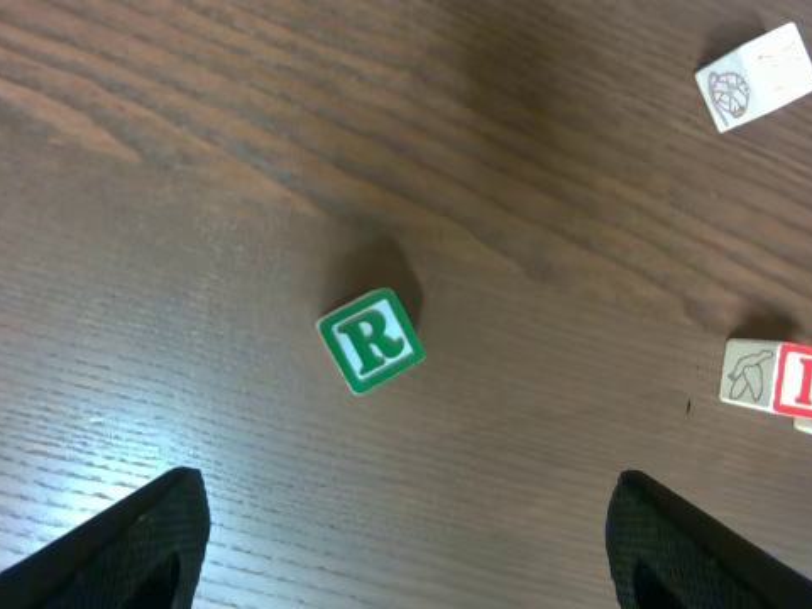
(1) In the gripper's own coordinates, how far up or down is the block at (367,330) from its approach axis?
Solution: Down 0.8 inches.
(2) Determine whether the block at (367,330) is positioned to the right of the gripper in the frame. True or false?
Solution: False.
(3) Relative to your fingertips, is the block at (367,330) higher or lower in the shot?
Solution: Higher.
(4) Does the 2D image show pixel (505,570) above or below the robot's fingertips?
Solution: Below.
